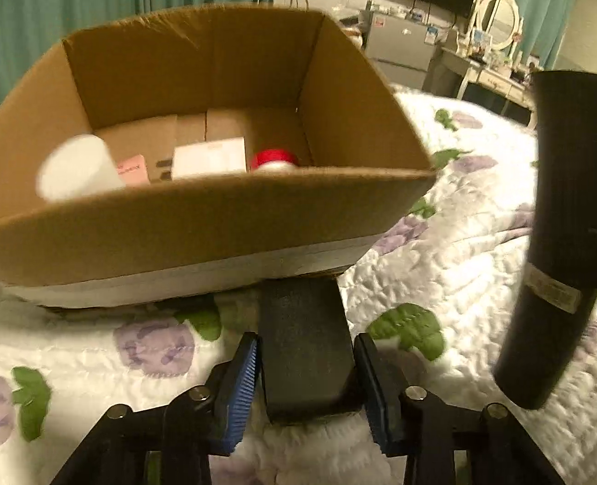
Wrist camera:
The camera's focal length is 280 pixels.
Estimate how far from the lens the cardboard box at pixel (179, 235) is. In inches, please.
About 3.5 inches
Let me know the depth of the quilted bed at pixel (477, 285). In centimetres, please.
About 14.6 centimetres
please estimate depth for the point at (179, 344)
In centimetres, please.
About 13.1 centimetres
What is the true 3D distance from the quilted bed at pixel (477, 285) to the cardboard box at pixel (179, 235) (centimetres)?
About 16.2 centimetres
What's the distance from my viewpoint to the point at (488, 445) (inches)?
About 1.9 inches
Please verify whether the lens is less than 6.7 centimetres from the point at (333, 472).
No
